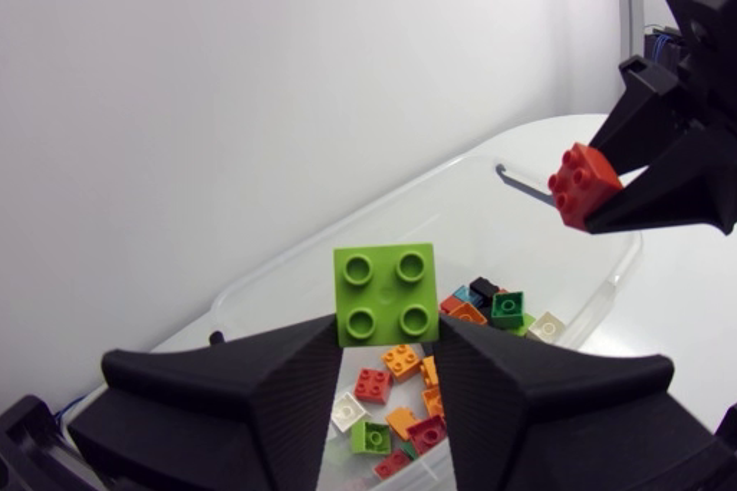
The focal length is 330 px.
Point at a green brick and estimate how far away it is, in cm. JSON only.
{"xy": [388, 293], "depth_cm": 9.5}
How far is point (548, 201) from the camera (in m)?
0.255
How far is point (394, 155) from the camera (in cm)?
58.5
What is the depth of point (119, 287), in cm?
36.6
